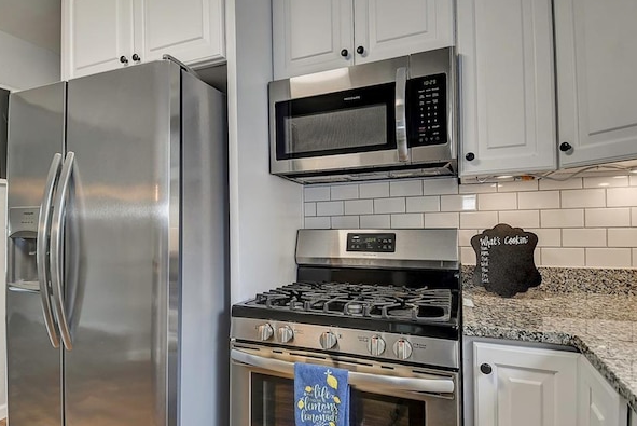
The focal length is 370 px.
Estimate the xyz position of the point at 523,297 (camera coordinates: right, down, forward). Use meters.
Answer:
(0.85, 0.35, 1.53)

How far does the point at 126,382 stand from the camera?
1.27 m

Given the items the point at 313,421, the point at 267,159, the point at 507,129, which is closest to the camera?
the point at 313,421

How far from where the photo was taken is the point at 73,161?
137 centimetres

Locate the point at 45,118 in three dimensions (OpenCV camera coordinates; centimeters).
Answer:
(-108, -37, 145)

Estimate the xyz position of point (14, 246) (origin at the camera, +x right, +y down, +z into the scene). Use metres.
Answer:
(-1.24, 0.14, 1.49)

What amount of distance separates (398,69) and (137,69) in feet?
3.20

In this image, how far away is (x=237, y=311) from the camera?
1.37m

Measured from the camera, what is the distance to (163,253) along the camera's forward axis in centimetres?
124

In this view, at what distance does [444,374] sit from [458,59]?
1.17 m

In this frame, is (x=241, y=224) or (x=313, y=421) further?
(x=241, y=224)

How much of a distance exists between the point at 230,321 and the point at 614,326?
52.0 inches

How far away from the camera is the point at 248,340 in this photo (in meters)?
1.34

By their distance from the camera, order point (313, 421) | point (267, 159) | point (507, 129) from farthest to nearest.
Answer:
point (267, 159) > point (507, 129) > point (313, 421)

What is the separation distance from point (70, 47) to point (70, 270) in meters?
1.21

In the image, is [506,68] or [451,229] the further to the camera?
[451,229]

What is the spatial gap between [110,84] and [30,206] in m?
0.59

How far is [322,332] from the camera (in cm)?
122

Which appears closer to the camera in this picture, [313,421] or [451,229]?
[313,421]

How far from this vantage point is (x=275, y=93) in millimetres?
1696

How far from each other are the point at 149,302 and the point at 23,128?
3.07 feet

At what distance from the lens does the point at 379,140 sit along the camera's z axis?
1.53 meters

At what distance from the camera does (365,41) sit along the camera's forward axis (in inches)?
63.7
